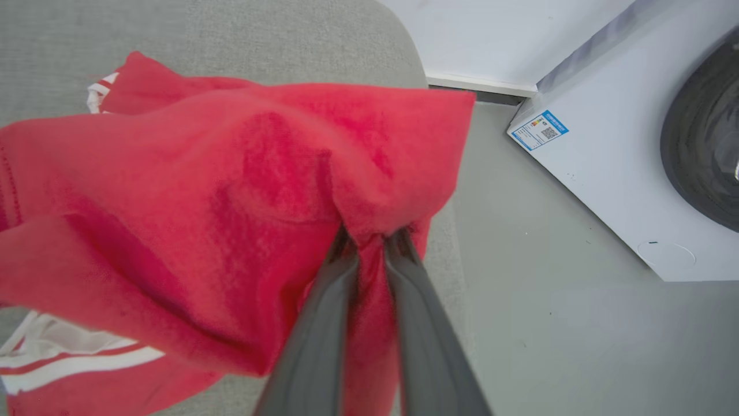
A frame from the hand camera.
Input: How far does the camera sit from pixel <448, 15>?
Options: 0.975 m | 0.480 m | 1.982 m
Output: 0.480 m
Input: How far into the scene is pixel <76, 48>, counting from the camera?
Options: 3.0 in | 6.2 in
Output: 6.2 in
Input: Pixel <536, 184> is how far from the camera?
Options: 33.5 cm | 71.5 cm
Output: 71.5 cm
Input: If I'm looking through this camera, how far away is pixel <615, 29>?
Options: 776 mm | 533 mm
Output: 533 mm
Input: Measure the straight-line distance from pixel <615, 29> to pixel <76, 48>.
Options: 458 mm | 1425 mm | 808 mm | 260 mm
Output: 808 mm
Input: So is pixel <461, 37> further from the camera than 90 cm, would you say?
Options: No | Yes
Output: No
